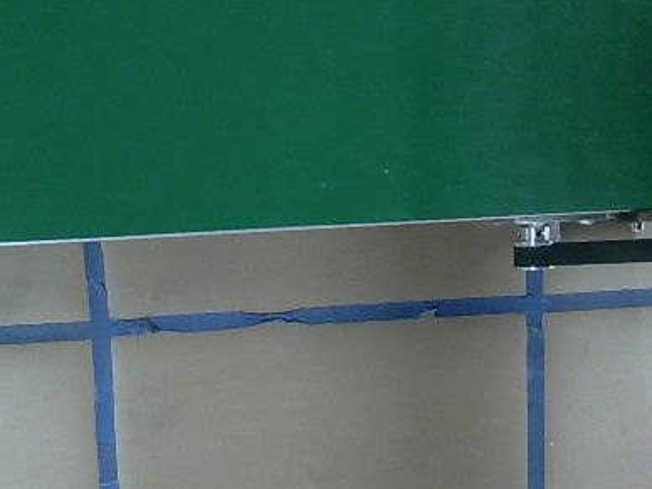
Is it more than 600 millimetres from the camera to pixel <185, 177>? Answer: No.
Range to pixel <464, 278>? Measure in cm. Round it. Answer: About 44 centimetres.
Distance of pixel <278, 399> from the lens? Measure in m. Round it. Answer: About 0.42 metres.
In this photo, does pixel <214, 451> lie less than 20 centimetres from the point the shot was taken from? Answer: No.
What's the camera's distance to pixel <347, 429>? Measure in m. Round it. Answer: About 0.43 metres.
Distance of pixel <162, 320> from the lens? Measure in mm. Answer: About 411 millimetres.
